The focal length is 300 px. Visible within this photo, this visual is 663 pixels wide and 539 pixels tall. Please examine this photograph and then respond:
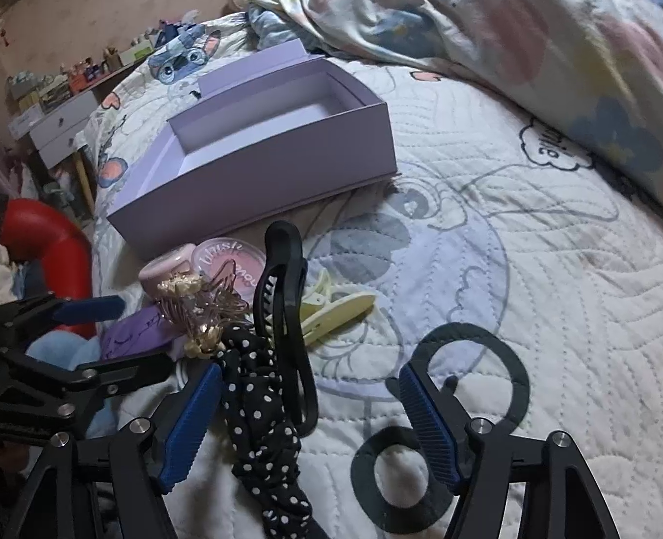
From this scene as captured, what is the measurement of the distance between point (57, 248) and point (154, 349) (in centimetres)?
80.1

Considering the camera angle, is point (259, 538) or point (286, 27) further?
point (286, 27)

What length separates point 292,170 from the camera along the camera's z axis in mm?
194

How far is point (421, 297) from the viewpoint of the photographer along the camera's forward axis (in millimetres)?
165

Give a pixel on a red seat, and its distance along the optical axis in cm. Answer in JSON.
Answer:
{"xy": [57, 242], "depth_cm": 58.6}

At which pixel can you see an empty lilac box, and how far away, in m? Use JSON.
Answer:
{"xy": [258, 183], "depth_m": 0.196}

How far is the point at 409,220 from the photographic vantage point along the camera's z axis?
0.201 meters

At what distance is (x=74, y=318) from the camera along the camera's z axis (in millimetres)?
152

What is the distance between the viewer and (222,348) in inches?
4.86

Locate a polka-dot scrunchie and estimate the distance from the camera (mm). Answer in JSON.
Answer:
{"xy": [263, 414], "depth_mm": 105}

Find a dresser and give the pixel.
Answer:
[62, 120]

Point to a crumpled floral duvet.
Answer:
[538,31]

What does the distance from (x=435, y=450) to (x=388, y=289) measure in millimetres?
106

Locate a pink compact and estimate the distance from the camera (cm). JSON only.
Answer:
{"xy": [247, 258], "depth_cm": 19.2}

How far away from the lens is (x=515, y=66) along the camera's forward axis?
24.5 centimetres

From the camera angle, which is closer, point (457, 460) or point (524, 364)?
point (457, 460)

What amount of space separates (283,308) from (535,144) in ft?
0.958

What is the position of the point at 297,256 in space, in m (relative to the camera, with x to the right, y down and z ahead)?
(-0.018, -0.007, 0.159)

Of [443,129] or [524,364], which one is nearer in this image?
[524,364]

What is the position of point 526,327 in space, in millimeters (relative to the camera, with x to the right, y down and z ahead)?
(109, 30, 141)

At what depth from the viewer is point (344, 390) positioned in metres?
0.138

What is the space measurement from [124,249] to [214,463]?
21.2 centimetres

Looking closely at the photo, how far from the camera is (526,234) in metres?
0.177
